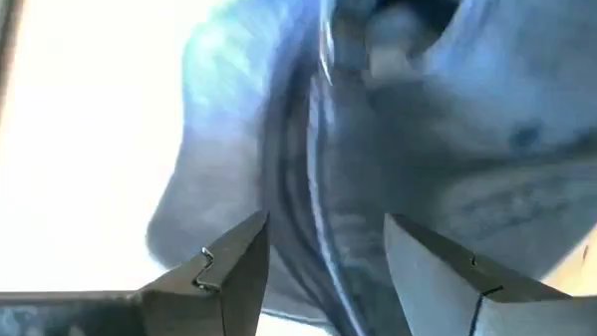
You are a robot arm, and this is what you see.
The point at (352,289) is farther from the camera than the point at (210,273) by 104 millimetres.
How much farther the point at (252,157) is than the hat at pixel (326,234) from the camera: 29 millimetres.
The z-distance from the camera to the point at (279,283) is 183 millimetres.
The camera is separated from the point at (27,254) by 294 millimetres.
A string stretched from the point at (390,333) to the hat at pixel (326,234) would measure 58 millimetres.
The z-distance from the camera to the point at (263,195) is 197 millimetres.
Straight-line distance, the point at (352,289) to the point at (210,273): 121 millimetres.
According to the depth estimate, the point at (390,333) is 157 millimetres from the camera.
